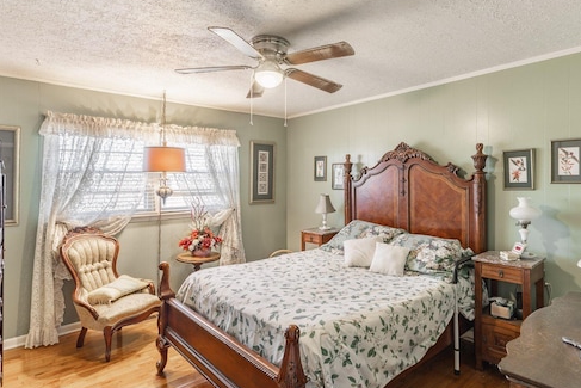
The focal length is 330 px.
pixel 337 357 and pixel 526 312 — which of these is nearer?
pixel 337 357

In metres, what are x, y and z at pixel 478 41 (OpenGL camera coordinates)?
(1.47, 1.19, -2.56)

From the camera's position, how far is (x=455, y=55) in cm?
284

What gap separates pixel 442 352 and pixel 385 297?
1.23m

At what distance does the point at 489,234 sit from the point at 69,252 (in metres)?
4.10

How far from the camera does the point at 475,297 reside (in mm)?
2783

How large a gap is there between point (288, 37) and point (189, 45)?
0.80 metres

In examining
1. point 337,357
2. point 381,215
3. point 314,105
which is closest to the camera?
point 337,357

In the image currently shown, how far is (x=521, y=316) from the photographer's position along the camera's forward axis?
8.64 feet

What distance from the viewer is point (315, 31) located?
7.74ft

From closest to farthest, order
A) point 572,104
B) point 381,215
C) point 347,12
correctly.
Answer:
point 347,12, point 572,104, point 381,215

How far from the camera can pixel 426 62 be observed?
9.88ft

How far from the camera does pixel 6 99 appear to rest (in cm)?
338

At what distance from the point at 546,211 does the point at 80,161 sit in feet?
15.2

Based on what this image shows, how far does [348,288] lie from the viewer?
2.61 metres

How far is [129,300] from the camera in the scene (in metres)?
3.31

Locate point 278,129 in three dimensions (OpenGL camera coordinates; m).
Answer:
(-0.18, 1.04, -5.44)

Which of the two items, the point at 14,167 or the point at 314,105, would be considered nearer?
the point at 14,167

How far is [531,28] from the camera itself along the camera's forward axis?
7.64 ft

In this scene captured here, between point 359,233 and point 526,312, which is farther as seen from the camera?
point 359,233

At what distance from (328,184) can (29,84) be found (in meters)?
3.58

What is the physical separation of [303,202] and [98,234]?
2752mm

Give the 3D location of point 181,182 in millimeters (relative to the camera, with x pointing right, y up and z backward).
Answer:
(-1417, 153, -4442)
